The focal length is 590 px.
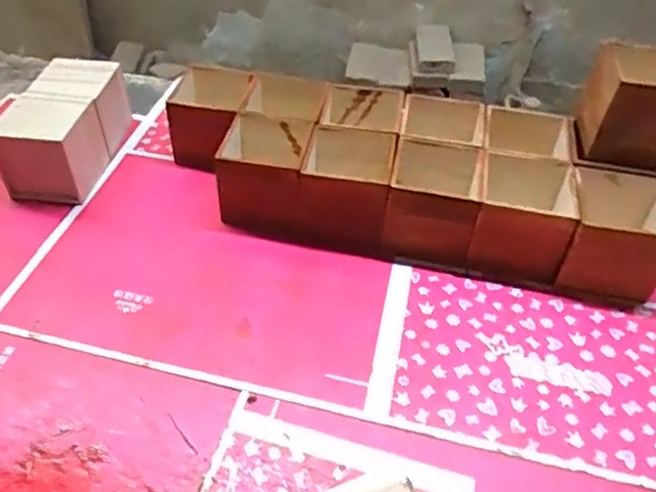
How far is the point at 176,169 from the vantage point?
99.7 cm

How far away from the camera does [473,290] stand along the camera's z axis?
0.854m

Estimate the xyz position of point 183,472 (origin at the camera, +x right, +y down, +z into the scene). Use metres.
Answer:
(-0.162, 0.254, 0.653)

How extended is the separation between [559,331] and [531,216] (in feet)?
0.520

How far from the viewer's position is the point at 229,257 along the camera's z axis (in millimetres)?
839

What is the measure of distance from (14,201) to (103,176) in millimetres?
146

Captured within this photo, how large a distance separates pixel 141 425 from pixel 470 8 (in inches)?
59.80

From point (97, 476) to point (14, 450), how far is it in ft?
0.370

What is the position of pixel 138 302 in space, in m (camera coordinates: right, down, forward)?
(-0.264, 0.079, 0.806)

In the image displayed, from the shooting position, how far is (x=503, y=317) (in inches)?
32.48

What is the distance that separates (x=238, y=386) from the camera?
0.720 metres

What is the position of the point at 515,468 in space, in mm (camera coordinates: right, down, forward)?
(207, 246, 669)

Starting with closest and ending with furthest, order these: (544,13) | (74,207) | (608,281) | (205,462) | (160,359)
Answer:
(205,462) < (160,359) < (608,281) < (74,207) < (544,13)

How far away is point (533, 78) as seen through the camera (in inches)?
71.98

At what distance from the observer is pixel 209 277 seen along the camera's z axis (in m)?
0.816

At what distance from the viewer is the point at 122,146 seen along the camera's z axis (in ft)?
3.439

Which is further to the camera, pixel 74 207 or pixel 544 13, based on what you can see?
pixel 544 13

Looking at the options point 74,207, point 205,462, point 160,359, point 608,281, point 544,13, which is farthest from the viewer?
point 544,13

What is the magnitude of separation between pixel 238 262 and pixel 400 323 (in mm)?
241

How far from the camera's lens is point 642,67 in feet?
2.968

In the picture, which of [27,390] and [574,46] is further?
[574,46]

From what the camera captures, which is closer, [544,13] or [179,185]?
[179,185]

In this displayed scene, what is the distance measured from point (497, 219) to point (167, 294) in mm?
467
